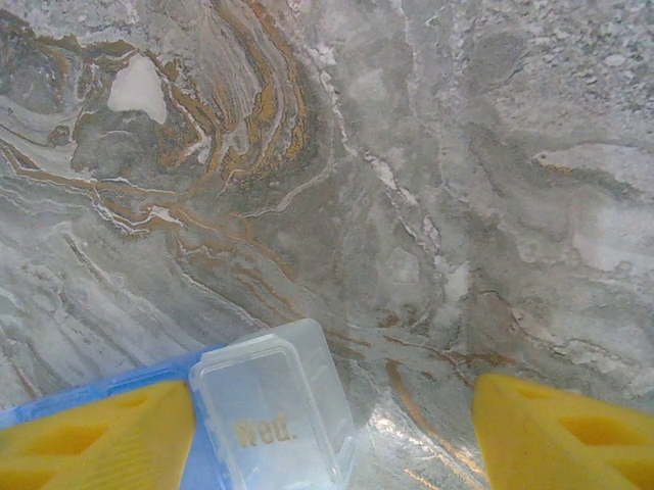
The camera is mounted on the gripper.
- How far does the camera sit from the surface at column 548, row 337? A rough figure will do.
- 9 centimeters
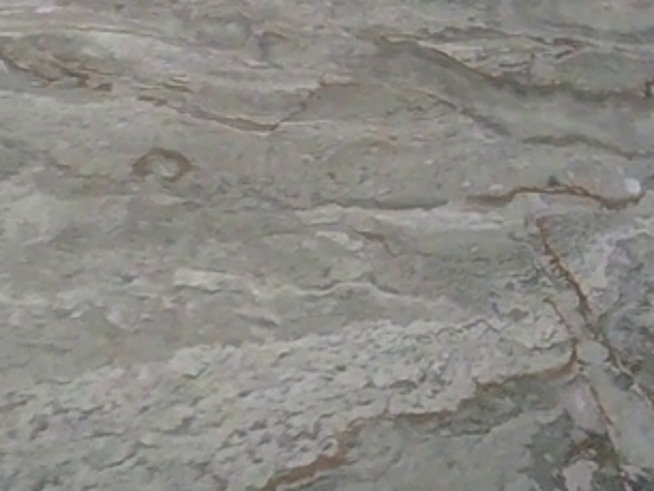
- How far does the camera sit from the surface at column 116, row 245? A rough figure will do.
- 20 centimeters
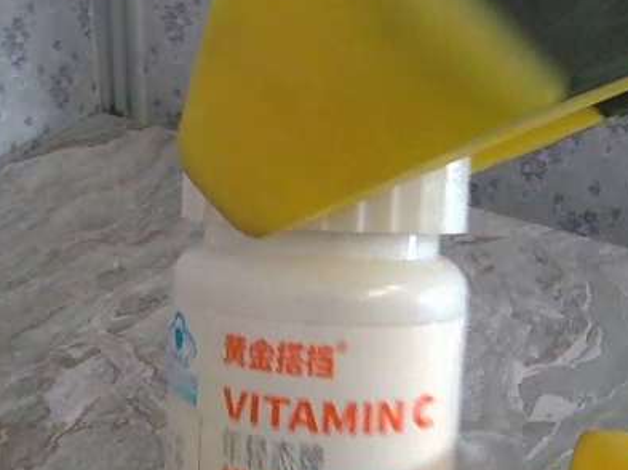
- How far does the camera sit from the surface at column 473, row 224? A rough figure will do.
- 58 centimeters
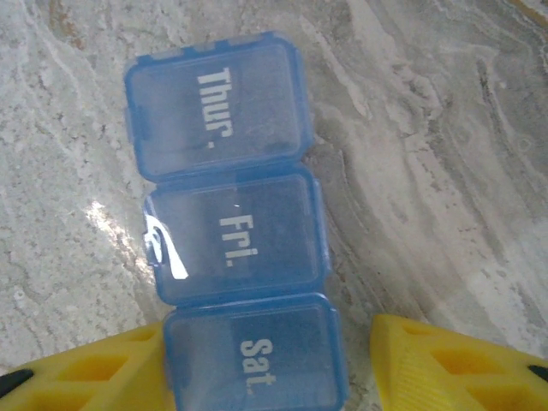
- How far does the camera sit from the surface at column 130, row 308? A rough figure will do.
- 10 centimeters
